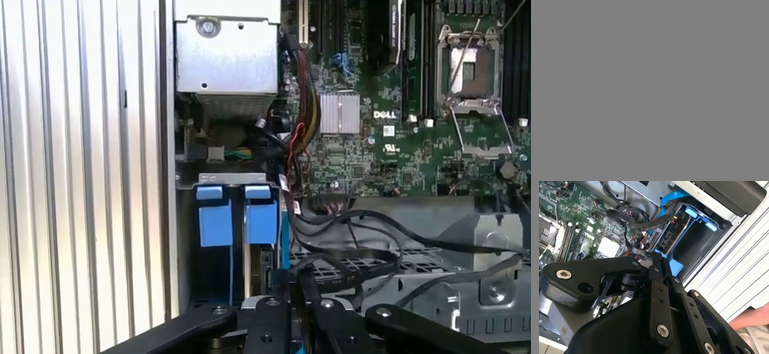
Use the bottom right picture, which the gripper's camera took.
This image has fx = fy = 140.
How far is pixel (686, 323) from me, looking through this camera? (in mm) Just the number.
83

In this picture, how far from the camera is pixel (621, 196)? (in mm) Just the number.
323

Of pixel (627, 278) and pixel (676, 208), which is a longer way from the camera?
pixel (676, 208)

Is pixel (558, 240) nearer than 220 mm to the camera or not?
no

depth of pixel (739, 343)
(in mm) Just the number.
84

Pixel (618, 332) is how far from the camera? (in mm) Just the number.
65

In three-dimensional space, how far apart are pixel (627, 278) and pixel (686, 323)? (in mm) Just the number.
53

How long would a straight line from pixel (621, 196) to pixel (739, 343) be? (in mm) Just the number.
339

